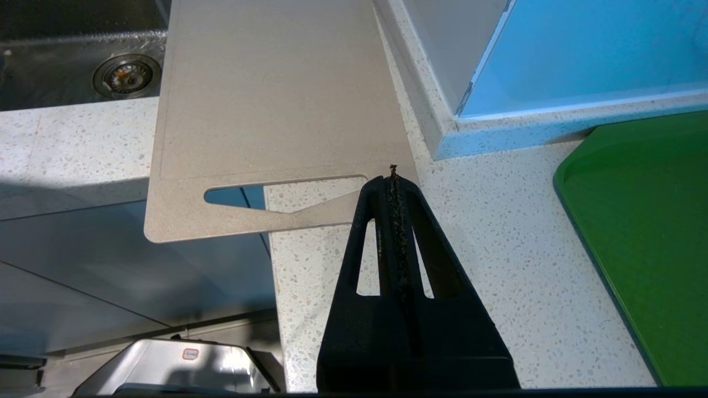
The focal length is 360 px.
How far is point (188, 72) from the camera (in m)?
0.363
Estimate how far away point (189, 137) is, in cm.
32.7
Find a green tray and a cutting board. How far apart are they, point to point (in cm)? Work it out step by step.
Green tray: pixel (647, 244), depth: about 31.3 cm
Cutting board: pixel (276, 99), depth: about 35.4 cm
Gap across the image: about 36.5 cm
Depth gap = 35.4 - 31.3 = 4.1 cm
Total distance = sqrt(gap across the image^2 + depth gap^2) = sqrt(36.5^2 + 4.1^2) = 36.7 cm
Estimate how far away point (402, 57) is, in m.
0.379
